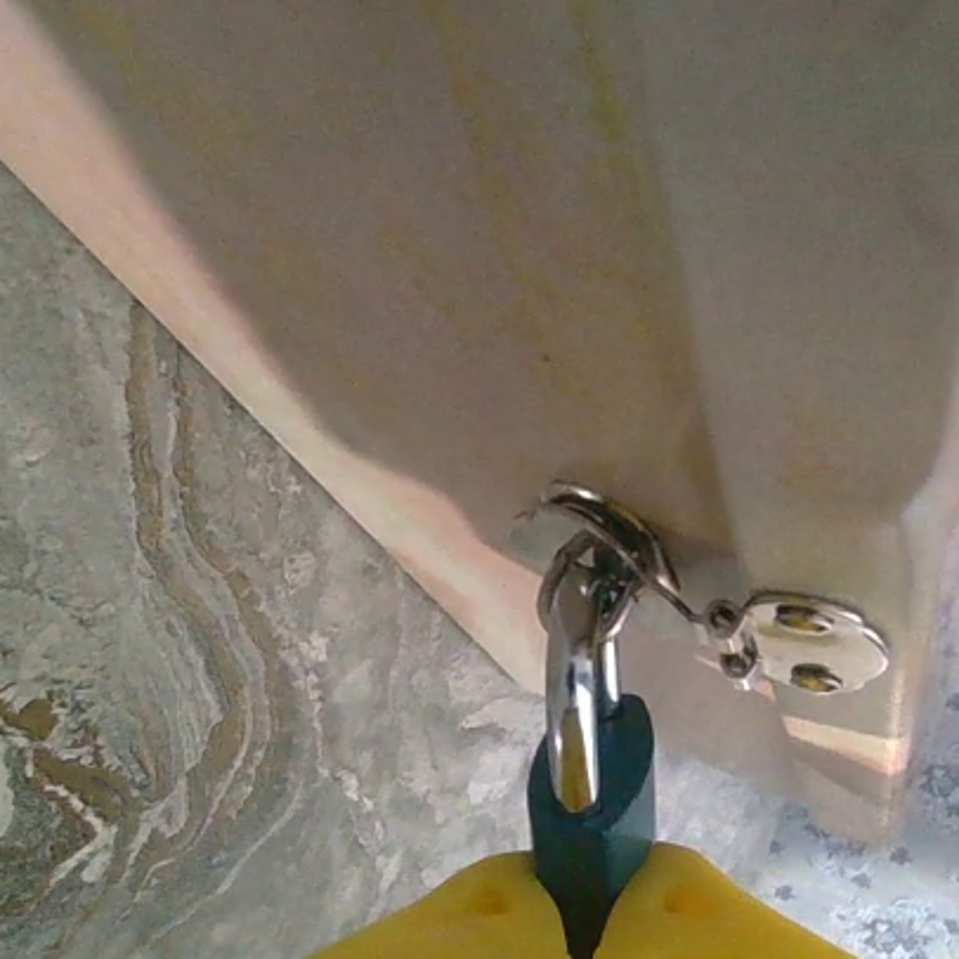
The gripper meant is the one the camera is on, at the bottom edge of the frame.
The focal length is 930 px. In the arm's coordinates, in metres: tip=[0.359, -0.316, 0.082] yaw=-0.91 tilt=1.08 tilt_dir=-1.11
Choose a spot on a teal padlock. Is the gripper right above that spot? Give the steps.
Teal padlock: at (594, 813)
Spot straight below the gripper: (143, 703)
Offset right in the picture ~ -0.001 m
Offset up in the picture ~ 0.018 m, ignoring height (the point only appears below the landing spot because of the viewpoint)
Picture right, in the arm's axes = (cos(yaw), sin(yaw)) = (cos(-0.91), sin(-0.91)) = (0.614, -0.790)
Picture up, in the arm's axes = (-sin(yaw), cos(yaw)) = (0.790, 0.614)
Move = offset right * picture right + offset up * picture up = -0.001 * (0.614, -0.790) + 0.018 * (0.790, 0.614) = (0.014, 0.012) m
New position = tip + move = (0.359, -0.316) + (0.014, 0.012) = (0.373, -0.304) m
Distance to move = sqrt(0.014**2 + 0.012**2) = 0.018 m
Lined up (within 0.02 m)? 0.018 < 0.02, so yes
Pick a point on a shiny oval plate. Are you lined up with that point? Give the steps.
Shiny oval plate: at (809, 643)
Spot straight below the gripper: (143, 703)
Offset right in the picture ~ 0.030 m
Offset up in the picture ~ 0.019 m
Picture right, in the arm's axes = (cos(yaw), sin(yaw)) = (cos(-0.91), sin(-0.91)) = (0.614, -0.790)
Picture up, in the arm's axes = (-sin(yaw), cos(yaw)) = (0.790, 0.614)
Move = offset right * picture right + offset up * picture up = 0.030 * (0.614, -0.790) + 0.019 * (0.790, 0.614) = (0.033, -0.012) m
New position = tip + move = (0.359, -0.316) + (0.033, -0.012) = (0.392, -0.328) m
Distance to move = sqrt(0.033**2 + (-0.012)**2) = 0.035 m
Lined up (within 0.02 m)? 0.035 >= 0.02, so no
